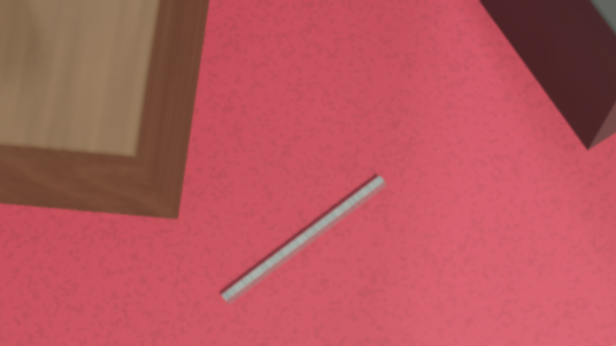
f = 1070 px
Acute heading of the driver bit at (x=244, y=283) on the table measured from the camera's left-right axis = 37 deg
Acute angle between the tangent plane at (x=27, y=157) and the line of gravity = 0 deg
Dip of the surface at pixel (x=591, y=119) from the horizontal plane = 90 deg
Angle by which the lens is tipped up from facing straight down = 18 deg
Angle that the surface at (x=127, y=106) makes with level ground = 0 deg
